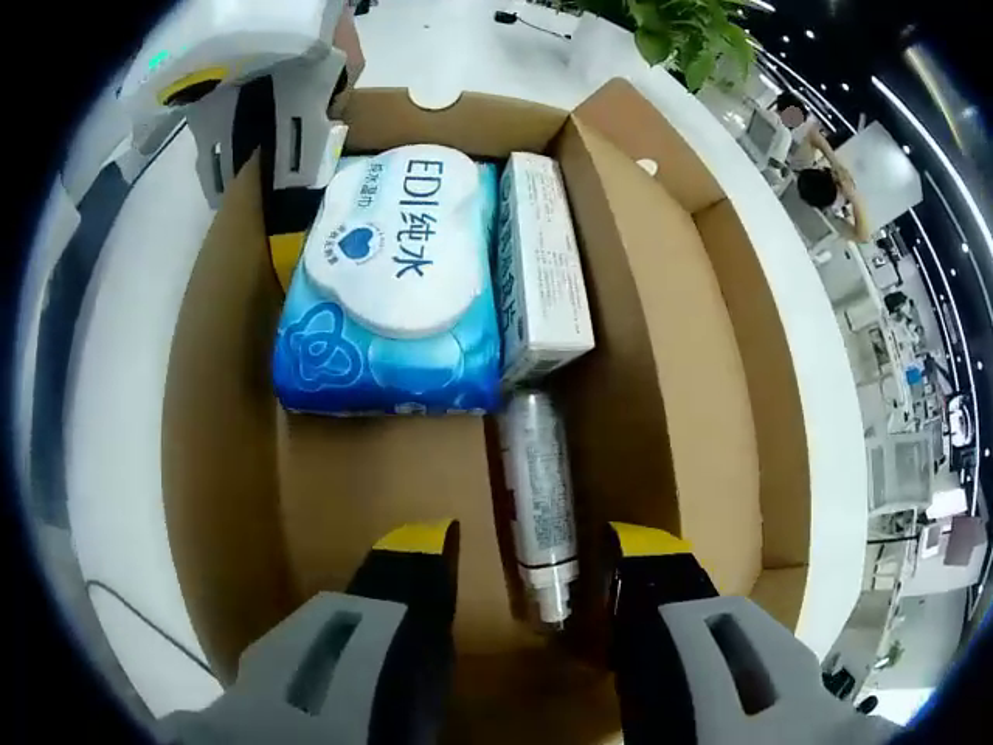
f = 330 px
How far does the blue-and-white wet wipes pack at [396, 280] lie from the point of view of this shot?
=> Measured from the camera, the blue-and-white wet wipes pack at [396, 280] is 11.0 cm away.
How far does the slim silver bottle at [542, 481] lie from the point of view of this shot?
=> Measured from the camera, the slim silver bottle at [542, 481] is 13.7 cm away.
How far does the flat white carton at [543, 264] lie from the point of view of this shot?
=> Measured from the camera, the flat white carton at [543, 264] is 12.8 cm away.
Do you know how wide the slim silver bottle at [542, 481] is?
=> To fit around the slim silver bottle at [542, 481], the fingers should spread 2.6 cm.
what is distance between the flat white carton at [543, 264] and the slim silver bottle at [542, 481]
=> The distance separating the flat white carton at [543, 264] and the slim silver bottle at [542, 481] is roughly 9.2 cm.
